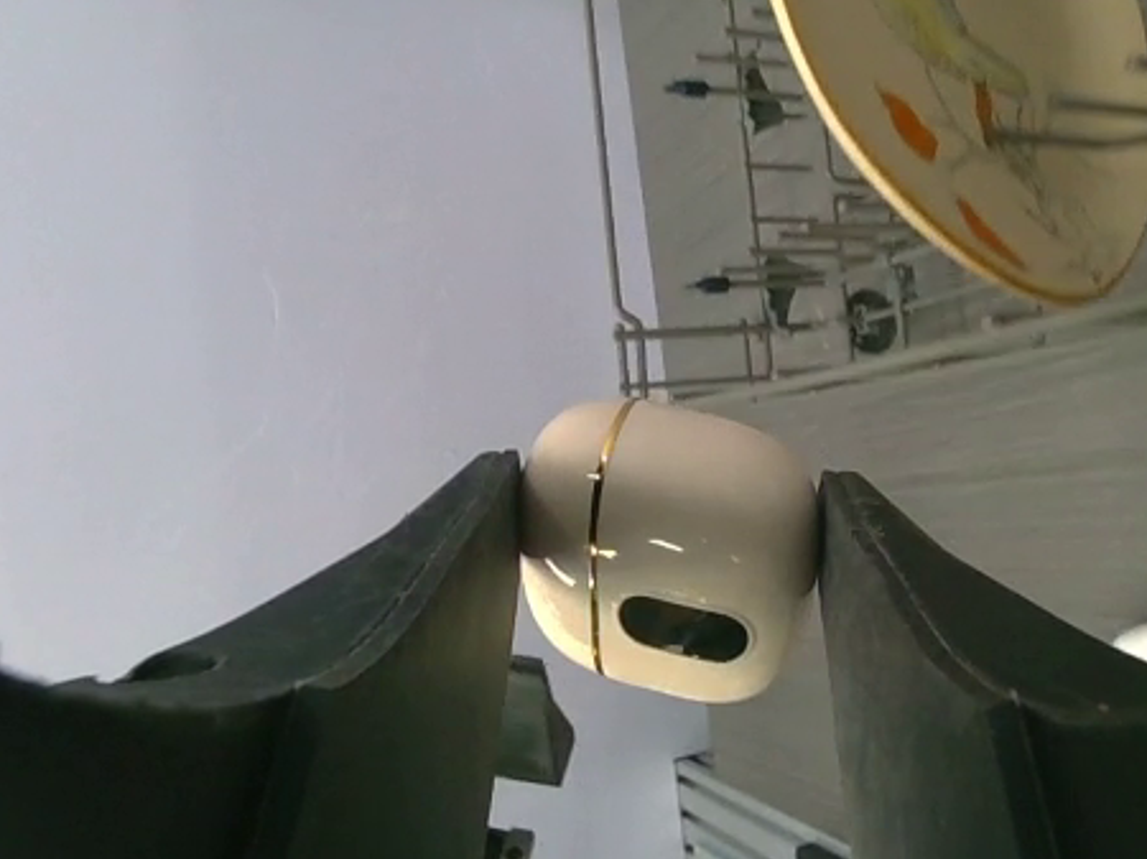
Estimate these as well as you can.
how wide would u say the small white plastic earbud is
Measure in inches.

1.6

